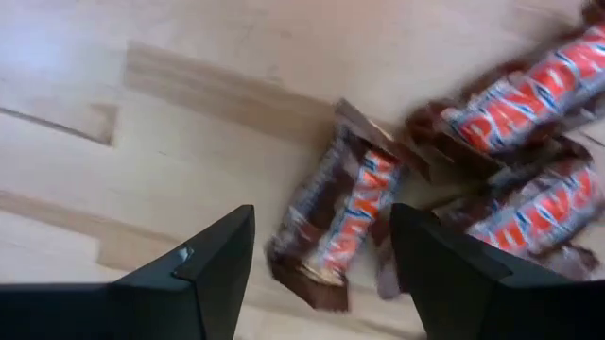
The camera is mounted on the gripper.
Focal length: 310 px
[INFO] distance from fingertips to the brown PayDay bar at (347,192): 0.4 inches
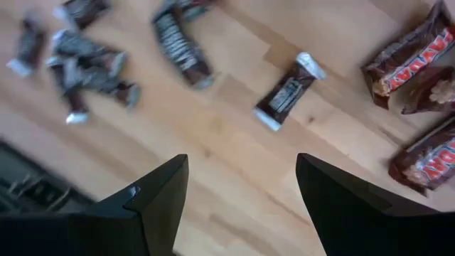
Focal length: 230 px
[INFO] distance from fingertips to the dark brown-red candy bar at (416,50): 6.4 inches
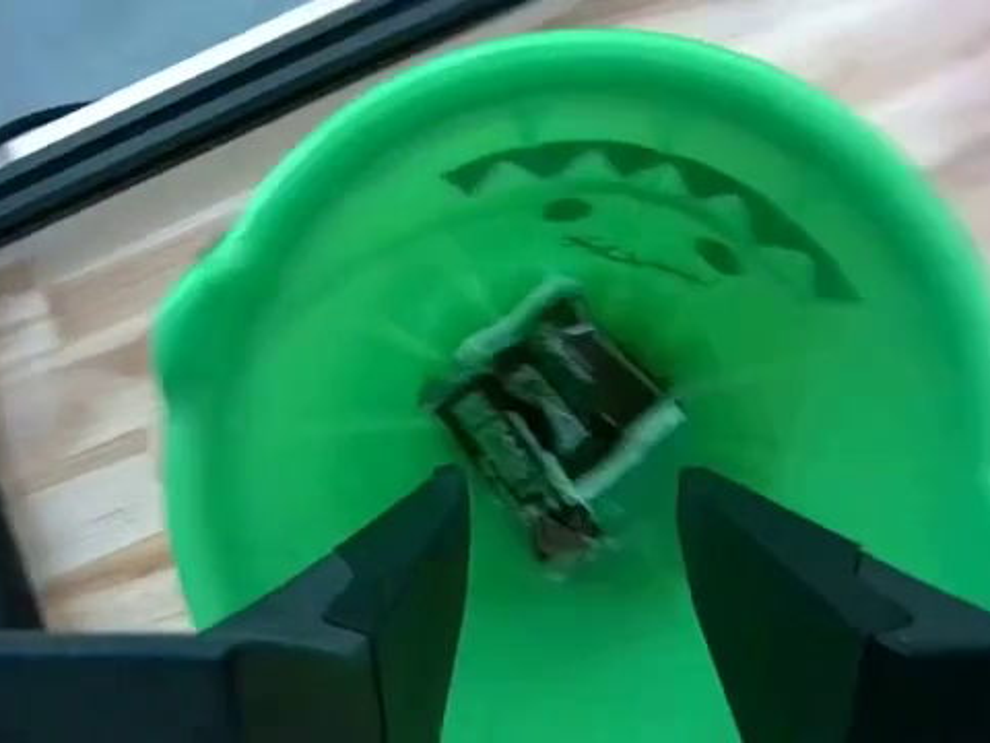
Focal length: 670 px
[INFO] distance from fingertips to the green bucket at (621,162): 3.7 inches
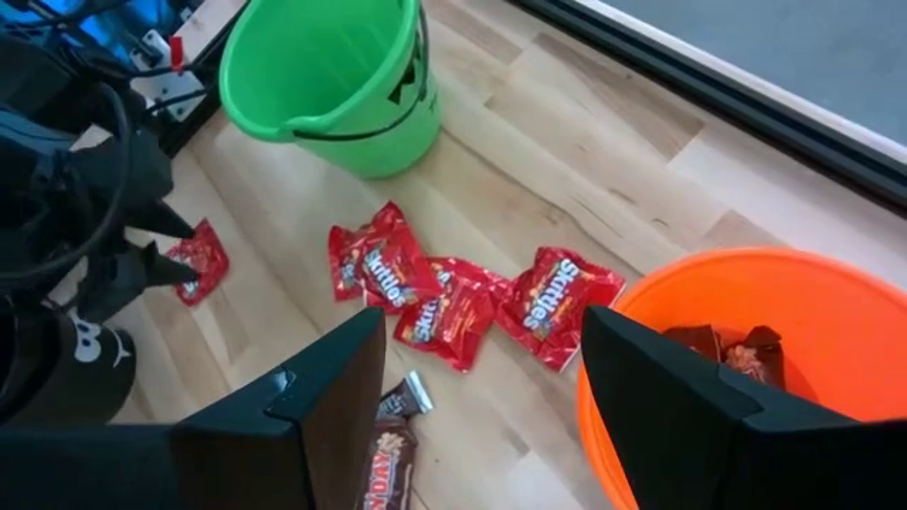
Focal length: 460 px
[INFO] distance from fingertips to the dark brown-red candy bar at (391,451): 10.2 inches
